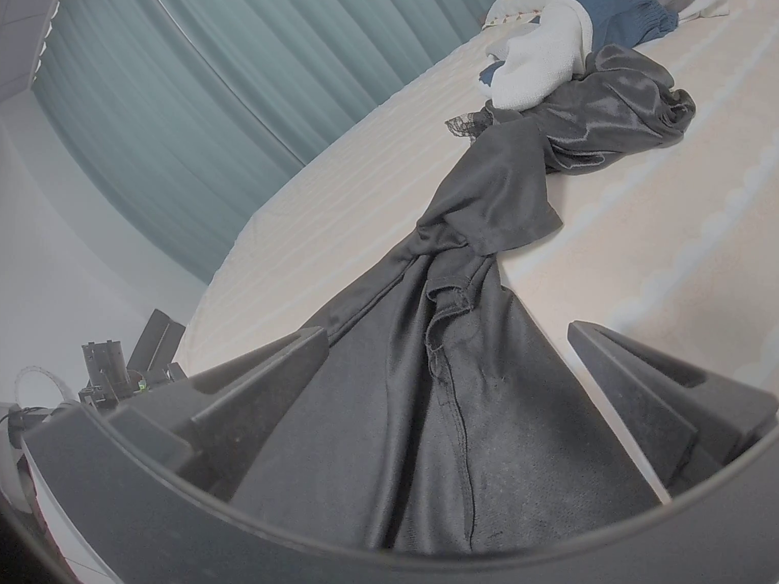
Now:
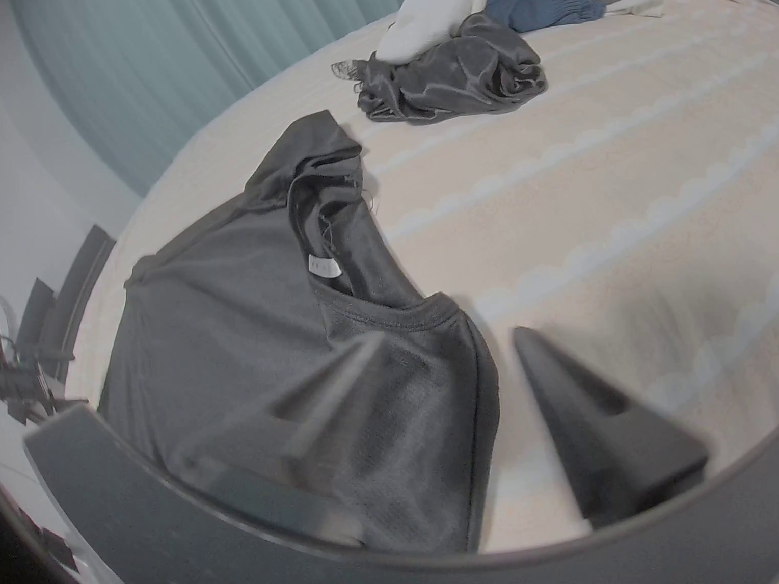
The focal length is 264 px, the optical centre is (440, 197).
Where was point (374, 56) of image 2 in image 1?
[490, 105]
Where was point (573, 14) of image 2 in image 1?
[655, 28]
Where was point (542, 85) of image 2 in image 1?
[692, 108]
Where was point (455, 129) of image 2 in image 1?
[633, 172]
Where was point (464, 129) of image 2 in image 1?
[643, 169]
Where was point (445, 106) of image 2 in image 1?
[609, 147]
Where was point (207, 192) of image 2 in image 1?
[298, 283]
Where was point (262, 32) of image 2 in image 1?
[304, 109]
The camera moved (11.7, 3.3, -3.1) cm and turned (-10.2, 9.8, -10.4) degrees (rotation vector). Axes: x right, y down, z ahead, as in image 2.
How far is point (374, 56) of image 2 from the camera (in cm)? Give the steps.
Same point in image 1: (490, 105)
Lens distortion: too large to triangulate
Depth by eye ≈ 30.6 cm
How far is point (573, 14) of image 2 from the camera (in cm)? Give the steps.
Same point in image 1: (655, 28)
Lens distortion: too large to triangulate
Depth by eye ≈ 32.6 cm
